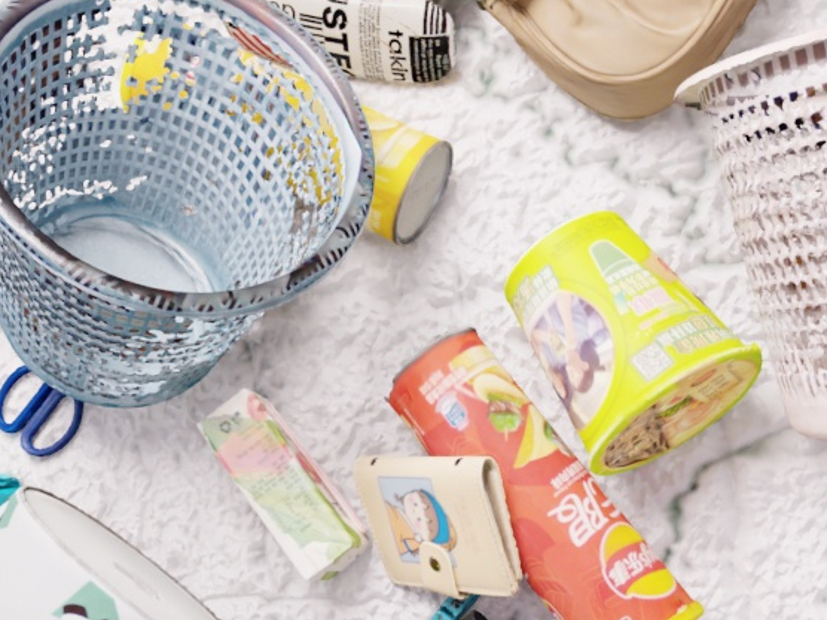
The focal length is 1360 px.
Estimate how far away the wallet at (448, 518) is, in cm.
79.7
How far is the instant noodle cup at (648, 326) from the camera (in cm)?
77.3
